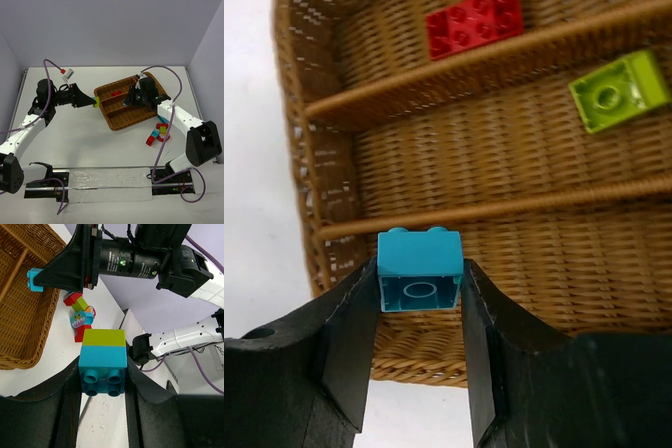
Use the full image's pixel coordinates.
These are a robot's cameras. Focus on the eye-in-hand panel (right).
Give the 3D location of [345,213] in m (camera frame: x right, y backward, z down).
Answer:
(-0.080, -0.285, -0.008)

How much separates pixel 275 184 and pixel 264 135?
1.94 inches

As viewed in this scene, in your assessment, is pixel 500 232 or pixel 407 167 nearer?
pixel 500 232

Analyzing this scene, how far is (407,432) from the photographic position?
1.042 ft

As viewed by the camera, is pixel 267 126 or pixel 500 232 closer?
pixel 500 232

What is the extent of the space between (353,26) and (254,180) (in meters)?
0.18

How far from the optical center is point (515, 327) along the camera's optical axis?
0.261 feet

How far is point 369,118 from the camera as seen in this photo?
0.897 ft

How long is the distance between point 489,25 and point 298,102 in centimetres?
14.1

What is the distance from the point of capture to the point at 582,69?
0.23 metres

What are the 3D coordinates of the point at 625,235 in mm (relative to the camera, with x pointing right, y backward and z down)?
(112, -235, 7)

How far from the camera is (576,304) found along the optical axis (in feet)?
0.82

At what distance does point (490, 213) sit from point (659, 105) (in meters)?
0.11

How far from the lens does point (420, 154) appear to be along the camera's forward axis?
0.929 feet

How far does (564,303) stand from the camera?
0.828 ft

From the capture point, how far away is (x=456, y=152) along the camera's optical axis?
0.27 m

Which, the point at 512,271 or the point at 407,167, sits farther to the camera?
the point at 407,167
